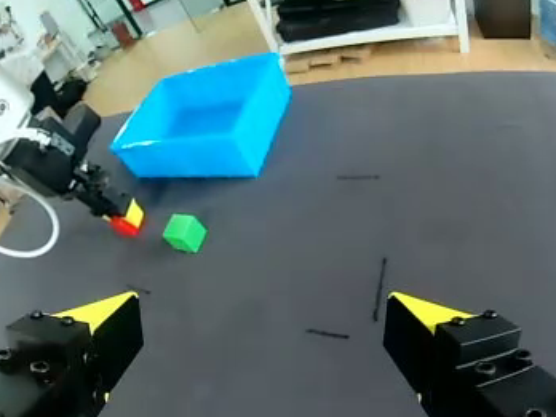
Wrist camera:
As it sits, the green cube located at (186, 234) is 2.6 cm tall.
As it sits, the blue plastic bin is 7.2 cm tall.
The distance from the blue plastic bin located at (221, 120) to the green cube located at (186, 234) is 22.4 cm.
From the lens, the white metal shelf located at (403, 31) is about 158.1 cm away.
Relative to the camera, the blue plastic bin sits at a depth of 51.3 cm.
